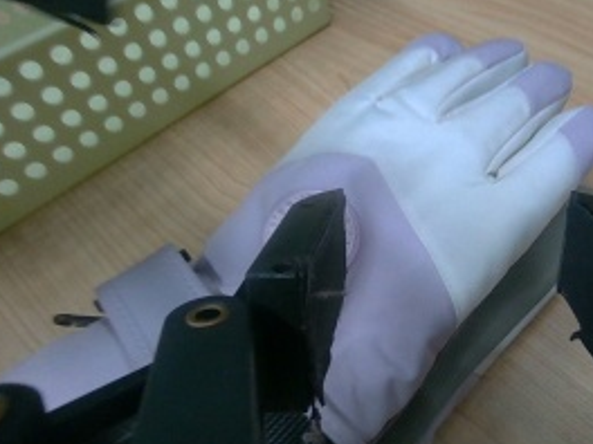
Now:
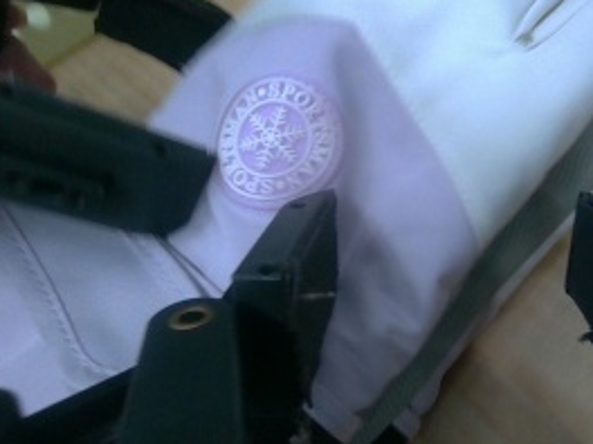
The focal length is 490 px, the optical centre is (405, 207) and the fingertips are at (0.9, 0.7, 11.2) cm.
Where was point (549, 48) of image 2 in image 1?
[510, 180]
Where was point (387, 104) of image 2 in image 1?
[394, 216]
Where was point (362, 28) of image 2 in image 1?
[379, 163]
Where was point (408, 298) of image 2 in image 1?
[404, 355]
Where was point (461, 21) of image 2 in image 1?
[449, 160]
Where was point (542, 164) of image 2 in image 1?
[504, 263]
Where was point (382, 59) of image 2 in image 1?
[392, 185]
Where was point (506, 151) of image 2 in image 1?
[477, 251]
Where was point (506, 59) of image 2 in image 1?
[479, 188]
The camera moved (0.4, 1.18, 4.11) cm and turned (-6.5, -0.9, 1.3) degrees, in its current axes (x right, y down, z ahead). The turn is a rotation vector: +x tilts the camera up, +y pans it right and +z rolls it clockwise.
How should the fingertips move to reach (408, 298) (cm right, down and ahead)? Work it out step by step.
In image 1: (404, 355)
Lens distortion: small
Corrected for the turn = (404, 355) rotated by (6.5, 0.9, -1.3) degrees = (414, 296)
Parallax in x = 414 - 408 = 6 px, too small to triangulate
Depth by eye ≈ 9.0 cm
Right of the camera = (x - centre x) * depth / focal length = (408 - 405) * 9.0 / 490 = 0.1 cm
Down from the camera = (y - centre y) * depth / focal length = (298 - 207) * 9.0 / 490 = 1.7 cm
From the fingertips = (right, down, depth) - fingertips = (0.1, 1.7, 9.0) - (0.9, 0.7, 11.2) = (-0.8, 1.0, -2.2) cm
If I closed now, would that point be between the fingertips? yes
